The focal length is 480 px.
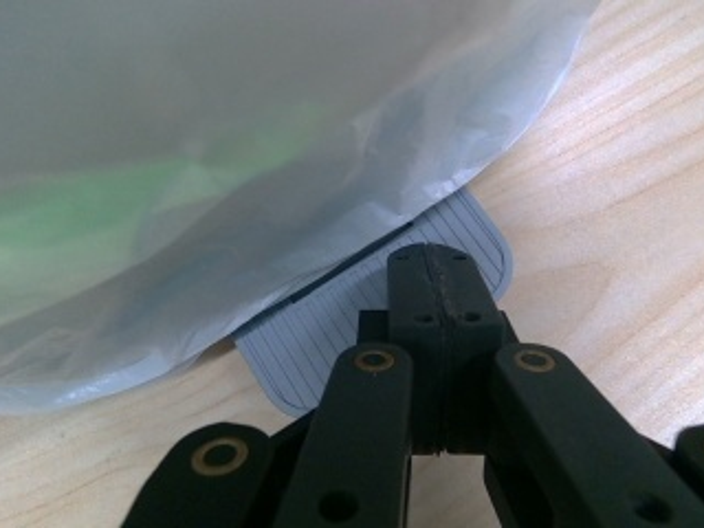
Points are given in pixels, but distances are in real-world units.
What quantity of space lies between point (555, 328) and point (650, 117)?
77mm

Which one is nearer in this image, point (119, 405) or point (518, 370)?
point (518, 370)

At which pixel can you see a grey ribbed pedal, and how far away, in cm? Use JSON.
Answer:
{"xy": [346, 320], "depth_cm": 11.7}

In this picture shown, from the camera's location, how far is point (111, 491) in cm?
12.2

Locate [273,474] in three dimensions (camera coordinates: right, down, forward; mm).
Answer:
(-9, 26, 59)

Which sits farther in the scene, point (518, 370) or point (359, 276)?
point (359, 276)

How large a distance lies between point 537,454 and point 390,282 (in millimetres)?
46

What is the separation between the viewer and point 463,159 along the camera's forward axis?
138 millimetres

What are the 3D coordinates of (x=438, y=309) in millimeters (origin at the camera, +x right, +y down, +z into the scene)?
(16, 8, 85)

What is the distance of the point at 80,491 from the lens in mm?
124

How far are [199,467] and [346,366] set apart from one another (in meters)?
0.025

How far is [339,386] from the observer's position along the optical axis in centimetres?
6.8

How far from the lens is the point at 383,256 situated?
0.418ft

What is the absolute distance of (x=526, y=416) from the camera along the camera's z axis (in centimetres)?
6.0

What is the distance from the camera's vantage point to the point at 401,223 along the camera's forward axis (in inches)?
5.22

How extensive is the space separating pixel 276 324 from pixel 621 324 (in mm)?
92

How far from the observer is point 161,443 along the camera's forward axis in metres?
0.126

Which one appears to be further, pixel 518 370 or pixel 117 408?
pixel 117 408
